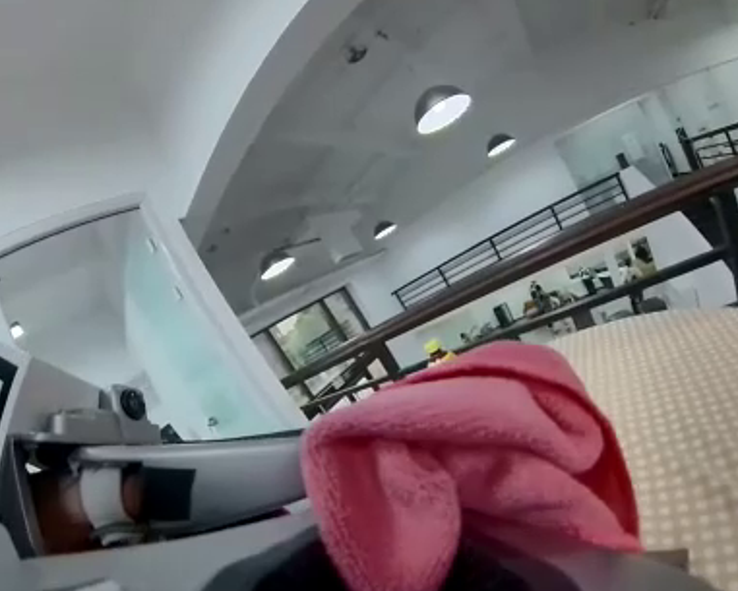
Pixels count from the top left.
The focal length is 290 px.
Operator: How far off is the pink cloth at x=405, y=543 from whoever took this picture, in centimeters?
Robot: About 6.1 centimeters from the camera.
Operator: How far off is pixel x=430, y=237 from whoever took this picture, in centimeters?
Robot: About 713.8 centimeters from the camera.
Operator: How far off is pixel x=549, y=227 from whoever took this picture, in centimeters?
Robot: About 579.5 centimeters from the camera.
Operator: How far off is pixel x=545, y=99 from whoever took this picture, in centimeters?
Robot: About 470.1 centimeters from the camera.
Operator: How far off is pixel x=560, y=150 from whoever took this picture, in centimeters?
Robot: About 535.5 centimeters from the camera.
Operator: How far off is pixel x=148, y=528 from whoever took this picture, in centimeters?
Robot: About 8.6 centimeters from the camera.
